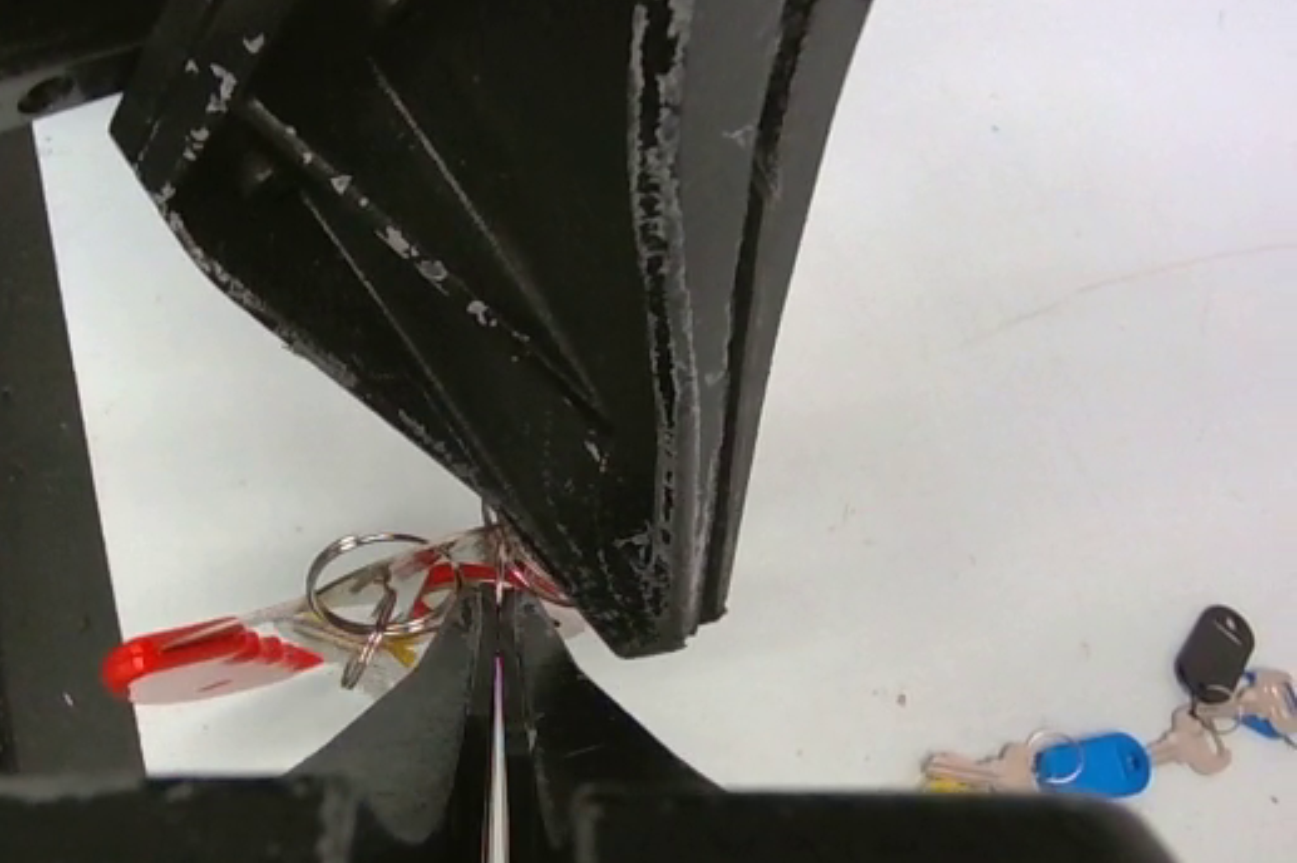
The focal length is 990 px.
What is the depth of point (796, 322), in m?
0.391
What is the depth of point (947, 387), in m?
0.398
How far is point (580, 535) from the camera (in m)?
0.115
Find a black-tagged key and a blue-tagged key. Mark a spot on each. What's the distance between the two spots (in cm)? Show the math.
Black-tagged key: at (1210, 666), depth ≈ 37.6 cm
Blue-tagged key: at (1105, 766), depth ≈ 34.7 cm
Difference in the image plane ≈ 6.6 cm
Depth difference = 37.6 - 34.7 = 2.9 cm
Distance = √(difference in the image plane² + depth difference²) = √(6.6² + 2.9²) = 7.2 cm
